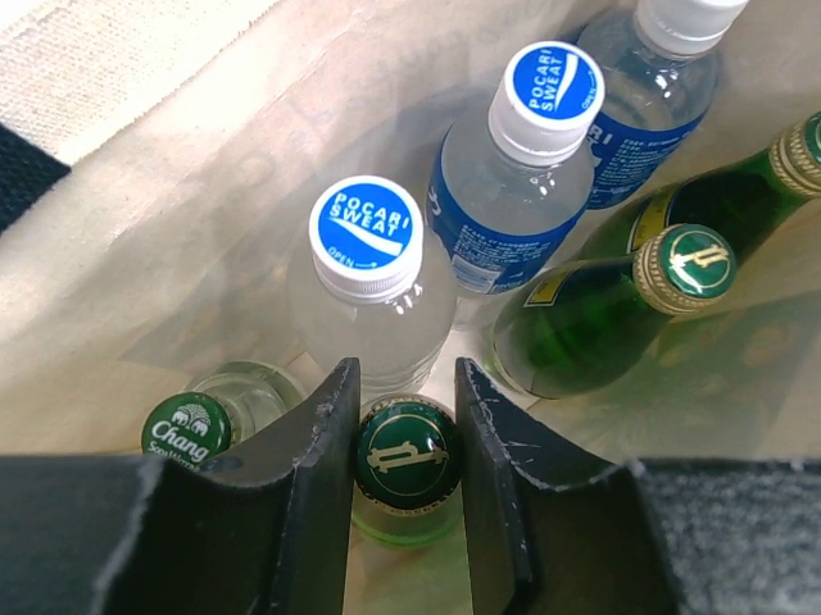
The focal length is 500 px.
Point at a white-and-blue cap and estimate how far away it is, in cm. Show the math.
Position in the image: (366, 229)
Edges: (366, 176), (366, 301)
Size in pixels = 301 - 176 = 125 px
True size ~ 3.3 cm
Distance from the camera = focal length * true size / size in pixels = 500 * 3.3 / 125 = 13.2 cm
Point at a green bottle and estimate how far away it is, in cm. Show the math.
Position in the image: (588, 317)
Edges: (596, 261), (633, 363)
Size in pixels = sqrt((633 - 596)**2 + (363 - 261)**2) = 109 px
True size ~ 4.8 cm
Distance from the camera = focal length * true size / size in pixels = 500 * 4.8 / 109 = 22.0 cm
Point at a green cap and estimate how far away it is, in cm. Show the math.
Position in the image: (408, 447)
Edges: (408, 396), (408, 514)
Size in pixels = 514 - 396 = 118 px
True size ~ 2.7 cm
Distance from the camera = focal length * true size / size in pixels = 500 * 2.7 / 118 = 11.4 cm
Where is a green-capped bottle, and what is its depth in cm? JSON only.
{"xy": [226, 404], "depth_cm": 16.4}
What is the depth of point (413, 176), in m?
0.23
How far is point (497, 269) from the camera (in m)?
0.21
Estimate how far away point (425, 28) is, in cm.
15.9
